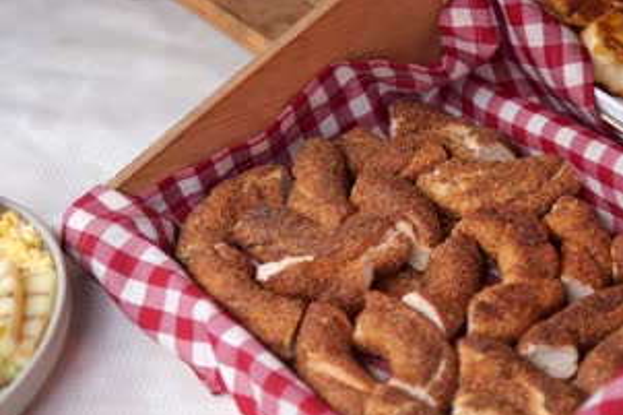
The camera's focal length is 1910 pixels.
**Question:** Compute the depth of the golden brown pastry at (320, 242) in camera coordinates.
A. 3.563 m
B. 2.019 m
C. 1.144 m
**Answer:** C

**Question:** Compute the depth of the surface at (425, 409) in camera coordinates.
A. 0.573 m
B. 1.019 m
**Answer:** B

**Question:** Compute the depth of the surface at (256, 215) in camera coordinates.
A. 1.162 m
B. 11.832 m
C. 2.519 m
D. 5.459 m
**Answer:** A

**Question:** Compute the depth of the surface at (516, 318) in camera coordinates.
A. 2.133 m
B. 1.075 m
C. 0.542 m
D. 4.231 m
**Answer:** B

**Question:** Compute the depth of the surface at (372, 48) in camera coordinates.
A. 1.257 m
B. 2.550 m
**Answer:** A

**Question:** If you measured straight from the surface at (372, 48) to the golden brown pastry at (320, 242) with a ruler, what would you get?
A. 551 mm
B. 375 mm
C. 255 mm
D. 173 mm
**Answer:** D

